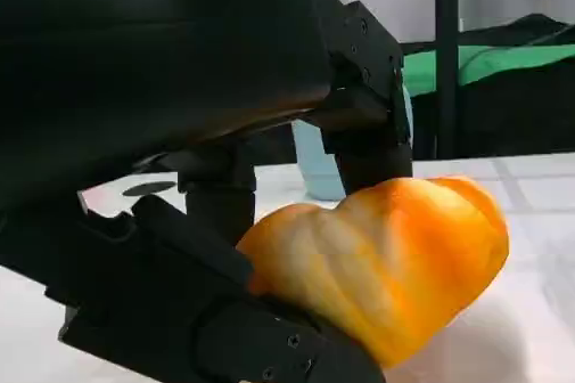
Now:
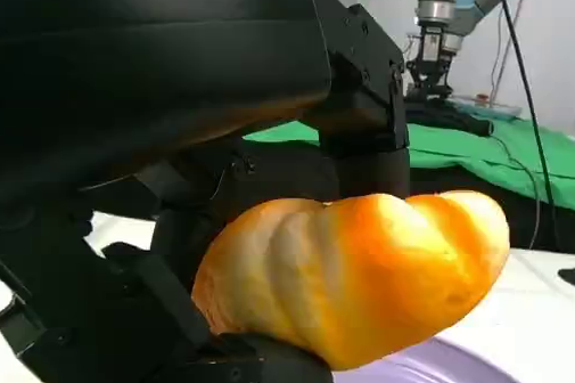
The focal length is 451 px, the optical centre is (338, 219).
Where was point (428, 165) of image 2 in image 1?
out of view
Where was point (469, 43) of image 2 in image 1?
out of view
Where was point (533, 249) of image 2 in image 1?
out of view
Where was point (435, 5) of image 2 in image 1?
out of view
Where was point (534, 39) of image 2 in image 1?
out of view
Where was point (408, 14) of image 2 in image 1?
out of view
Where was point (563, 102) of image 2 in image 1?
out of view
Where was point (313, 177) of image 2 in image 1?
out of view
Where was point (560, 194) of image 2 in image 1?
out of view
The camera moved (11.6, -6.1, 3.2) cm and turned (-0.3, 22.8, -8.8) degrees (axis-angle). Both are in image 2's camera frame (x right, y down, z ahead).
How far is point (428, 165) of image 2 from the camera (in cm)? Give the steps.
Same point in image 1: out of view, so can't triangulate
Depth ≈ 51.7 cm
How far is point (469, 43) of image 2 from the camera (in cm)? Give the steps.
Same point in image 1: out of view, so can't triangulate
Depth ≈ 156.0 cm
